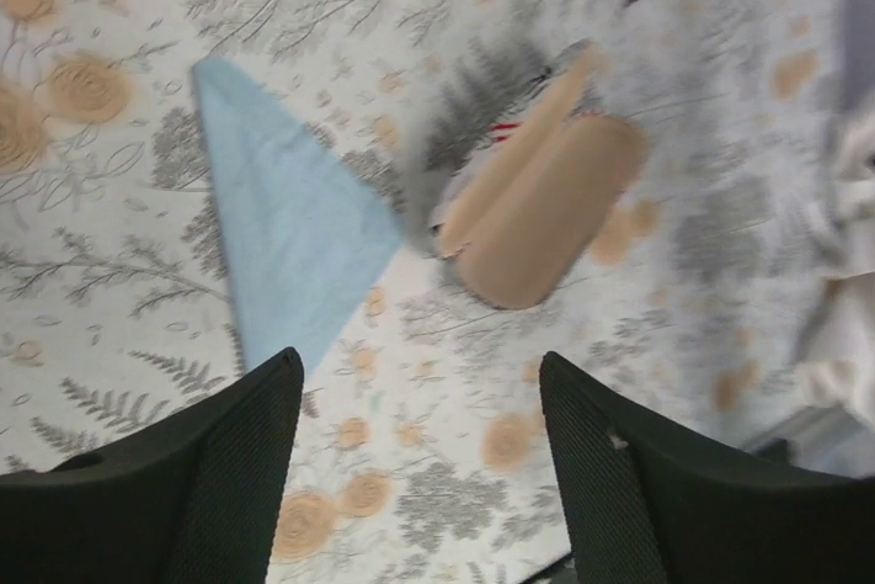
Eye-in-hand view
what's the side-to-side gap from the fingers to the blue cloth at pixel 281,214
Left: 76 millimeters.
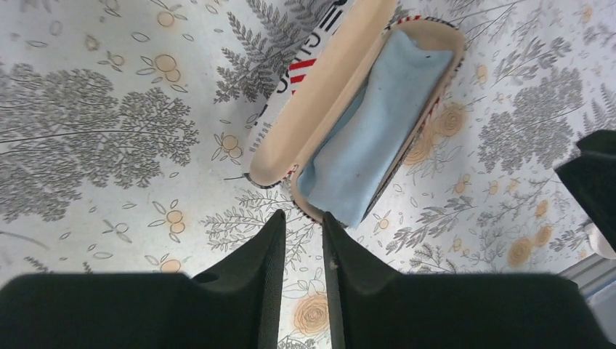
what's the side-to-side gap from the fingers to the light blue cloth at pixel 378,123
Right: 47 millimeters.
